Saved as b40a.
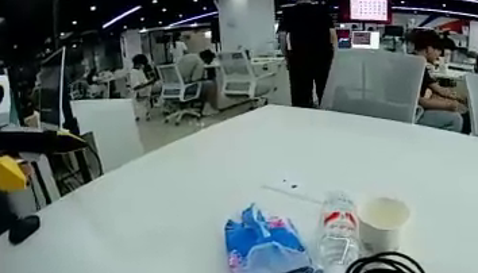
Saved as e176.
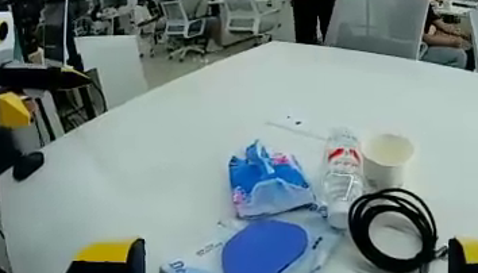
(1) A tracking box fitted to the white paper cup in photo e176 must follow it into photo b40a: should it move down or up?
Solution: Down
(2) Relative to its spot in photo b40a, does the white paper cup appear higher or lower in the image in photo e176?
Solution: Higher
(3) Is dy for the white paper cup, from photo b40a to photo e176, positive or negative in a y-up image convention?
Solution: Positive
